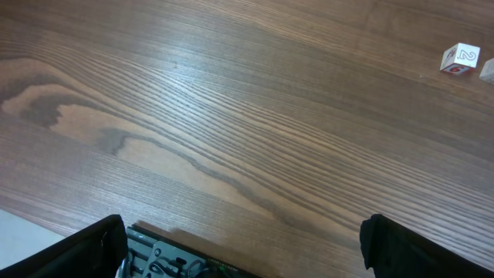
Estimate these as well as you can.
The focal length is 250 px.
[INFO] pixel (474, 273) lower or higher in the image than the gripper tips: lower
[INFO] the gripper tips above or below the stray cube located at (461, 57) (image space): below
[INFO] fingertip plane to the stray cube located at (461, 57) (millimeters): 288
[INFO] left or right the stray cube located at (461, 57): right
